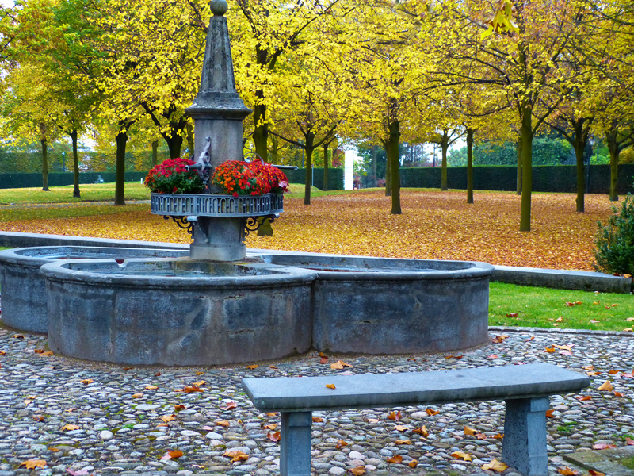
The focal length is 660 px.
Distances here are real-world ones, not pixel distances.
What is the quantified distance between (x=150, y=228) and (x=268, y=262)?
1208 centimetres

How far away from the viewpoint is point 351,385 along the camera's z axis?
3805 mm

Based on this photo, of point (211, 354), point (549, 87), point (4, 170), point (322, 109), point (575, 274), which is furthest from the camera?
point (4, 170)

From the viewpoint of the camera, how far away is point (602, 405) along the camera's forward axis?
5.13 m

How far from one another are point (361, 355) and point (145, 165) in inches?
2495

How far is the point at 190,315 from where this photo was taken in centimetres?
604

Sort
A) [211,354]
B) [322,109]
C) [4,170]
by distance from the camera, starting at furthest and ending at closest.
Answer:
[4,170], [322,109], [211,354]

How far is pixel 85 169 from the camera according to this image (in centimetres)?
6650

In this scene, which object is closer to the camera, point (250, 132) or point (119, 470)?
point (119, 470)

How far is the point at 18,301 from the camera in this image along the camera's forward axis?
24.8 ft

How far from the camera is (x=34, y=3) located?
2083 cm

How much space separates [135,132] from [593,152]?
4605 centimetres

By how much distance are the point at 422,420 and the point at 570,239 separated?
13993mm

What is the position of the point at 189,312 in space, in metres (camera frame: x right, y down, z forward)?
(-1.18, 0.68, 6.05)

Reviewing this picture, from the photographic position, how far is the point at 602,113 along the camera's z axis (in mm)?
19500

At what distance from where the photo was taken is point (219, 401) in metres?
5.05

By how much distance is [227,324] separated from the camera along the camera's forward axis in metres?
6.11

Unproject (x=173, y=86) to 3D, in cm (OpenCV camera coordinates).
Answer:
(-365, -385, 1678)

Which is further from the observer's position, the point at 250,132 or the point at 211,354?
the point at 250,132

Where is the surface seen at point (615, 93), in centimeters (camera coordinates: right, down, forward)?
(780, -378, 1720)

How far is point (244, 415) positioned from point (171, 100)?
1433 centimetres

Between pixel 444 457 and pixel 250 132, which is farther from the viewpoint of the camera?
pixel 250 132

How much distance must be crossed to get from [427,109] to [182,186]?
17452 mm
